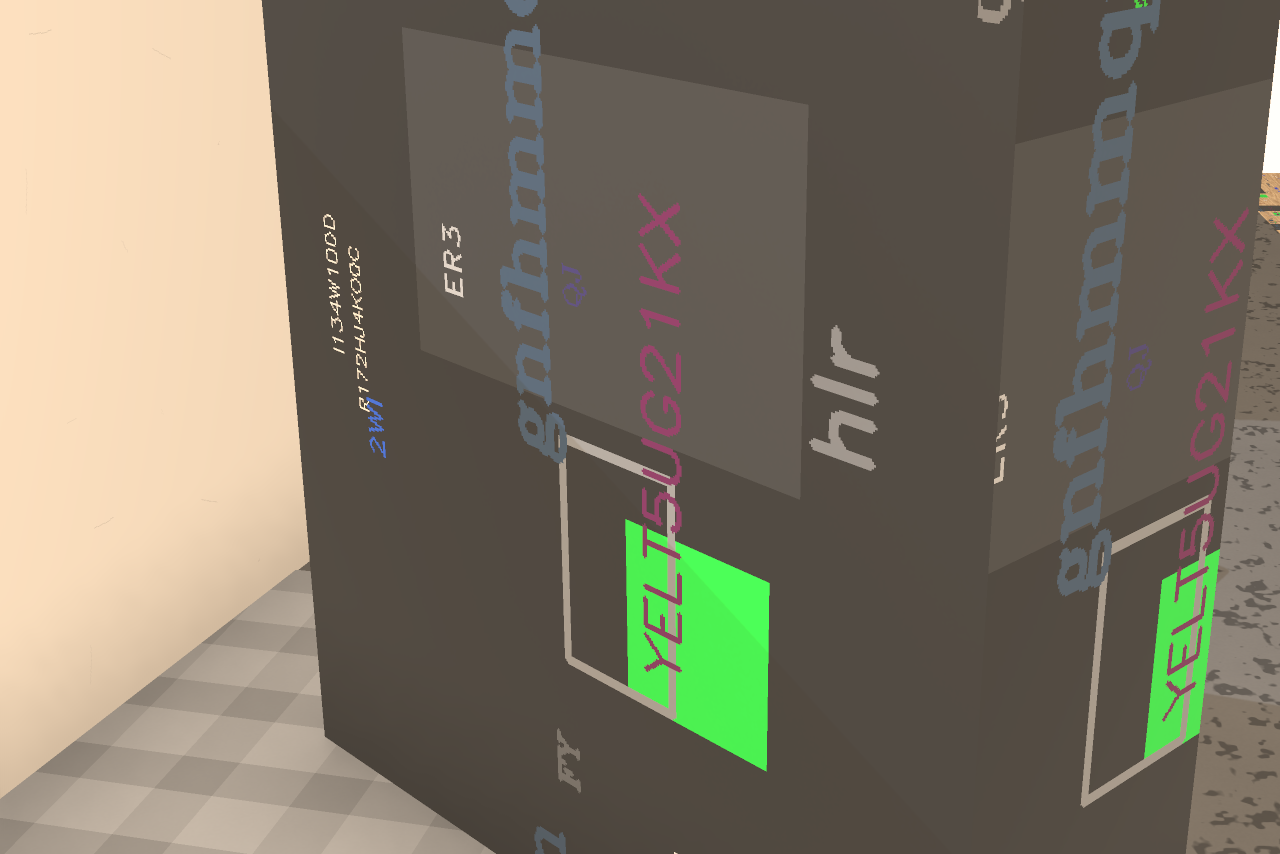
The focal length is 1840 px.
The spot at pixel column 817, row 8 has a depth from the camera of 24.6 centimeters.
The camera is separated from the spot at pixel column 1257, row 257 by 75.3 centimeters.
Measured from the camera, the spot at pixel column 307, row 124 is 34.8 centimeters away.
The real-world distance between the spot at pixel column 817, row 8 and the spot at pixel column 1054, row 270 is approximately 4.7 centimeters.
